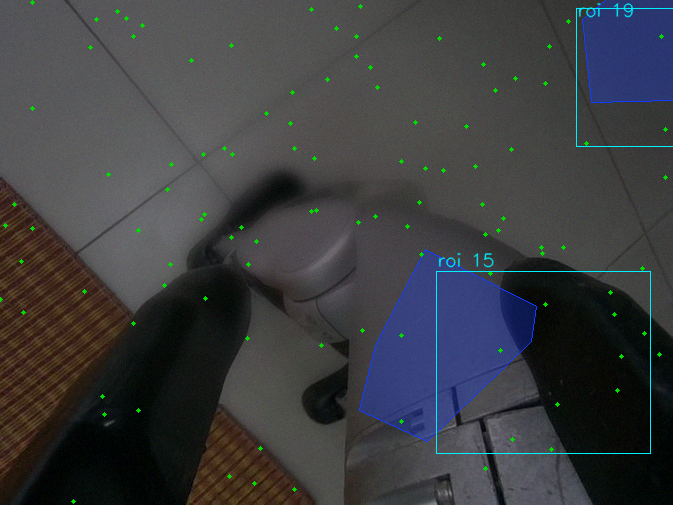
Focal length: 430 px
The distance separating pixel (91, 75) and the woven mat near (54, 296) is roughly 11.4 inches.
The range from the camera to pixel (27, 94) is 20.6 inches.
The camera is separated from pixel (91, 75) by 21.1 inches.
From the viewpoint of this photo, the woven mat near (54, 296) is 21.8 inches away.
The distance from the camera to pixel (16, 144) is 20.7 inches.
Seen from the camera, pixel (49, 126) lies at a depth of 21.0 inches.
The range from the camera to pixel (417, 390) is 5.1 inches.
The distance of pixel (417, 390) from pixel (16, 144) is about 23.9 inches.
